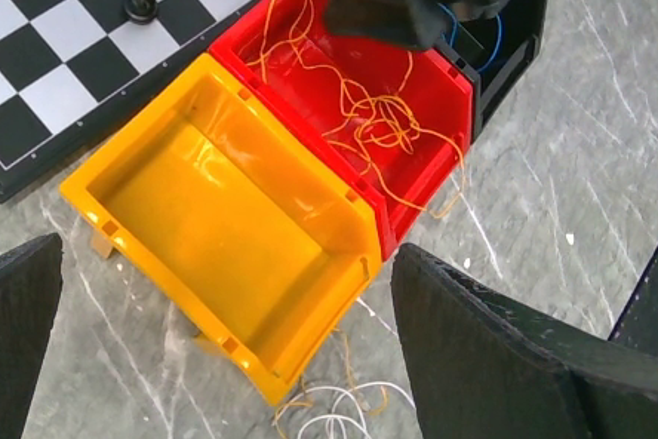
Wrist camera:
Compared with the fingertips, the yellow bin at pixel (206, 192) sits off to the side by 25 millimeters left.
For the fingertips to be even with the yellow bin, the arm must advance 171 millimeters.
